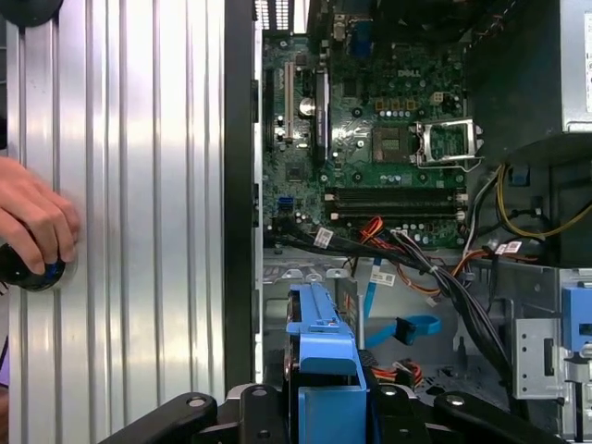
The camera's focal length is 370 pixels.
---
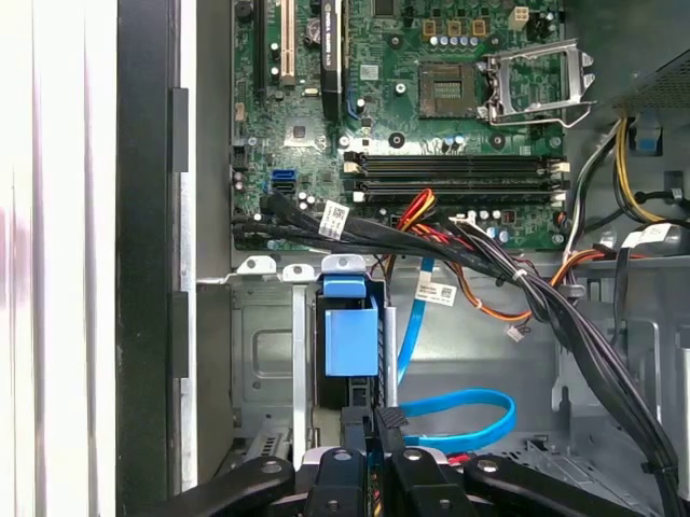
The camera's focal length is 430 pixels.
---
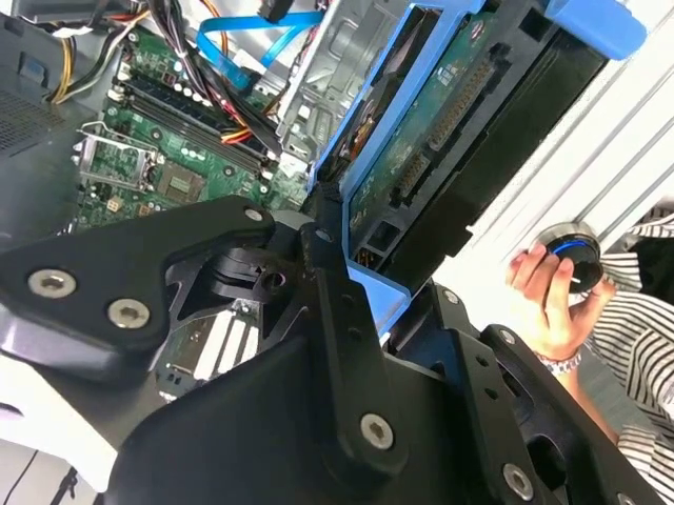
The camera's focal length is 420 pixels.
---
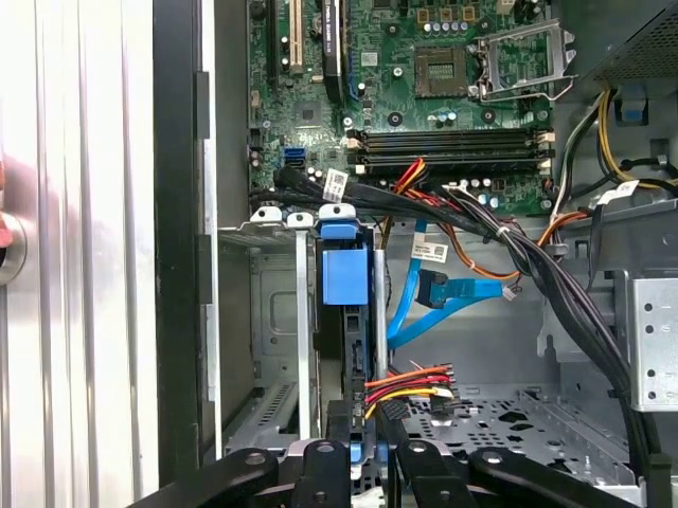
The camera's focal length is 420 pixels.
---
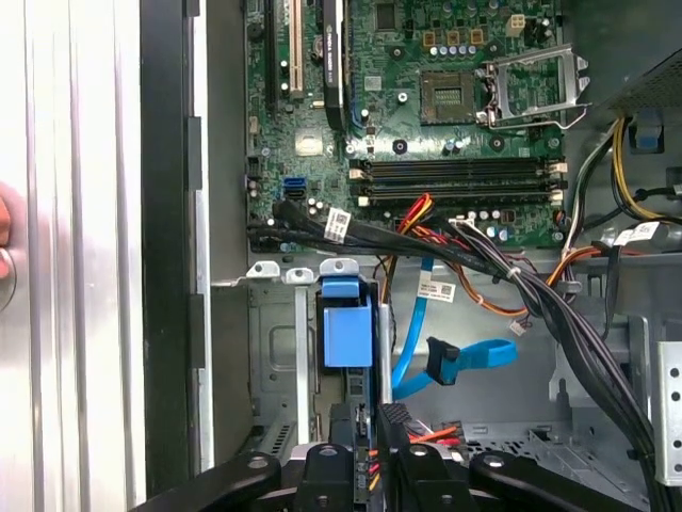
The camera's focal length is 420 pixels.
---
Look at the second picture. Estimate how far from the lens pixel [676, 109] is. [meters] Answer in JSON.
{"estimate_m": 0.289}
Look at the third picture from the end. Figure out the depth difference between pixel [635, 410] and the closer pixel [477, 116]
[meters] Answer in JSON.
{"estimate_m": 0.594}
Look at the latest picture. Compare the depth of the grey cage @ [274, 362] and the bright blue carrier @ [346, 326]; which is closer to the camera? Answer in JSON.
{"estimate": "bright blue carrier"}
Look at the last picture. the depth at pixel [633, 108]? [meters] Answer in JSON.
{"estimate_m": 0.291}
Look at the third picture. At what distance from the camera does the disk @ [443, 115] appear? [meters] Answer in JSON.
{"estimate_m": 0.113}
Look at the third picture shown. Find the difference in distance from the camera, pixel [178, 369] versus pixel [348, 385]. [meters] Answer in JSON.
{"estimate_m": 0.341}
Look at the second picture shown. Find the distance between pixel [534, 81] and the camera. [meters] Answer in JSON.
{"estimate_m": 0.316}
